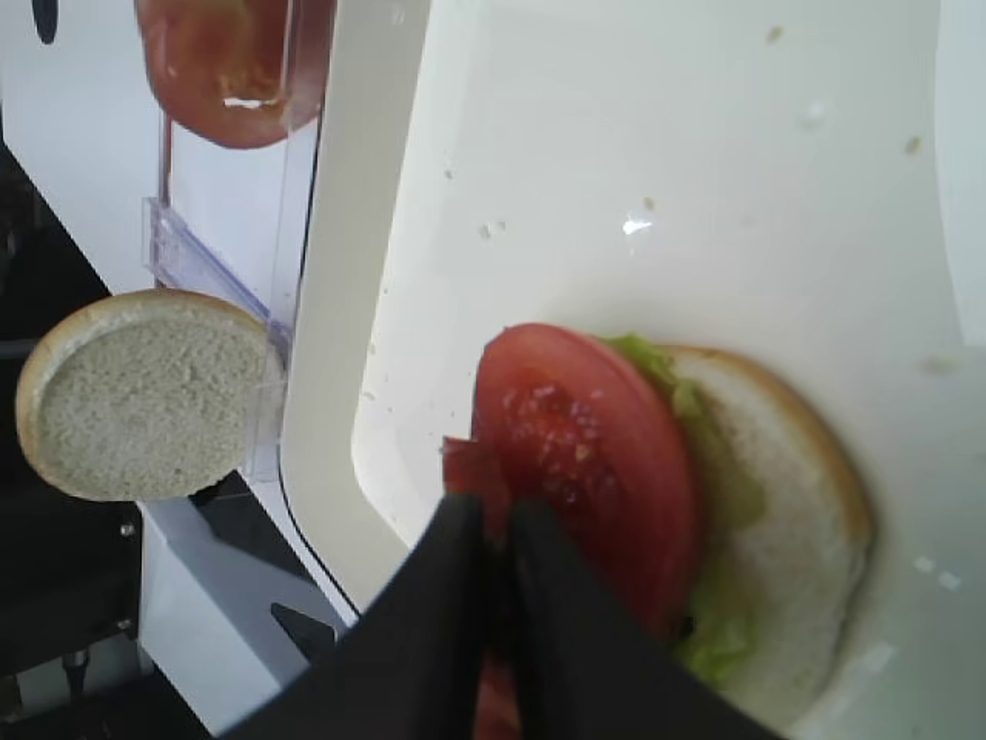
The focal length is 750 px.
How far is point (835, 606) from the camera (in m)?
0.107
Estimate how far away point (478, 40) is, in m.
0.195
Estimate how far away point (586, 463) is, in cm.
14.3
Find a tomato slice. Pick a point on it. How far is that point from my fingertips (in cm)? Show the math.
Where the fingertips would meet: pixel (496, 554), depth ≈ 11.9 cm
Tomato slice: pixel (580, 435), depth ≈ 14.5 cm
Ahead = object depth − fingertip depth = 14.5 − 11.9 = 2.6 cm
Right of the fingertips ≈ 1.6 cm
Down from the fingertips ≈ -1.6 cm
Distance = √(ahead² + right² + down²) = √(2.6² + 1.6² + (-1.6)²) = 3.4 cm
